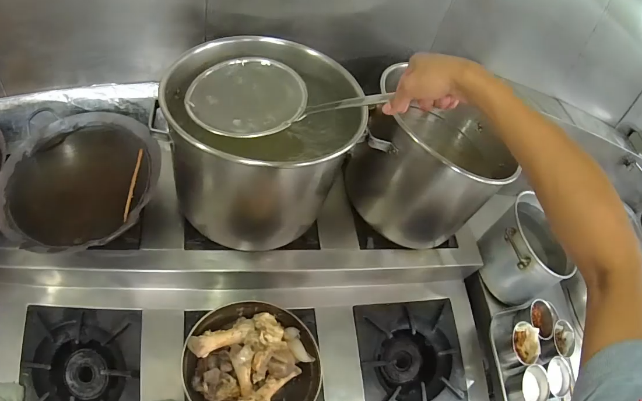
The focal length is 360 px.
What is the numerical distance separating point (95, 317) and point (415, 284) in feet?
2.707

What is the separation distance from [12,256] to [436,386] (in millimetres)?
1081

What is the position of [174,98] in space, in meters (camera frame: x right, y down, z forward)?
(-0.271, -0.202, 0.627)

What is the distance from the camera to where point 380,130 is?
1.057 m

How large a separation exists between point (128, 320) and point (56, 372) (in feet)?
0.805

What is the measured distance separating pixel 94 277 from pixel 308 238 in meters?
0.540

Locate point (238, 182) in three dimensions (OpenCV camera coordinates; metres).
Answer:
(-0.148, -0.034, 0.638)

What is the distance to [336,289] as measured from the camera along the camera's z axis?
36.53 inches

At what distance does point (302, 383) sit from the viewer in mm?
684

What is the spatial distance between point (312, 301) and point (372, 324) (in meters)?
0.173

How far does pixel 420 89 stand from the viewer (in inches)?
15.71

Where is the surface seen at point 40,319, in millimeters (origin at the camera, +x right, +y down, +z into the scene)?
(-627, 263, 595)

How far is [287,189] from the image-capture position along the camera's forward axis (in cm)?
66.3

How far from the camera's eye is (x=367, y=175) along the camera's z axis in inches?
32.99

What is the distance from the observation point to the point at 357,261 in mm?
970

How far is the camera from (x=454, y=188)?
75.7 centimetres

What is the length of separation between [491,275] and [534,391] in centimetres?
35.2

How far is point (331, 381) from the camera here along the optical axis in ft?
2.430
